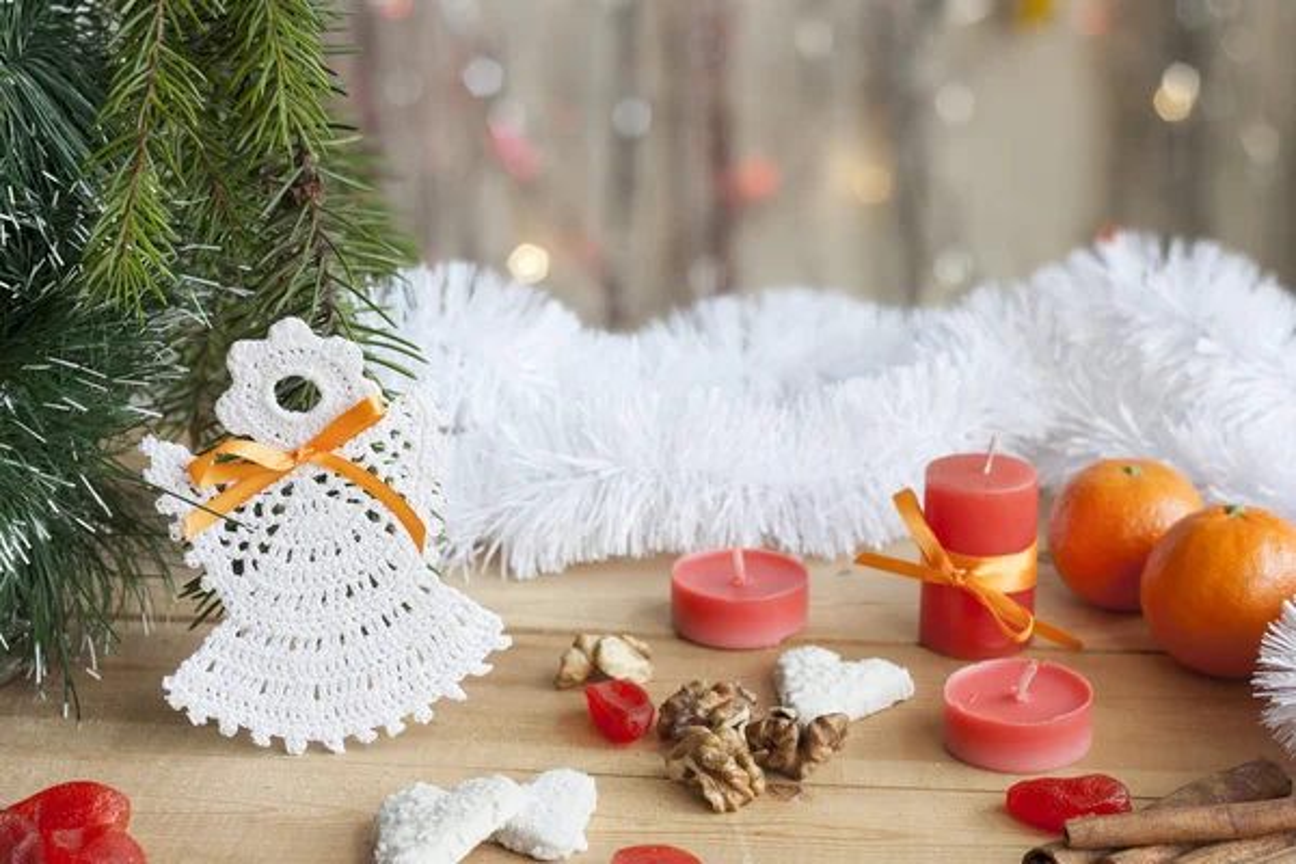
Next, the distance between the crocheted white angel ornament at [316, 556] and the red pillar candle at [977, 530]. Tell me briefly.

About 19.6 centimetres apart.

Next, the distance between the tangerine at [1115, 525] and the orange ribbon bow on angel at [281, 463]. Tell me briefly.

About 26.0 centimetres apart.

Guess the length of the red pillar candle at [977, 530]. Tell me briefly.

Somewhere around 6.3 centimetres.

the red pillar candle at [977, 530] broader than 1 centimetre

yes

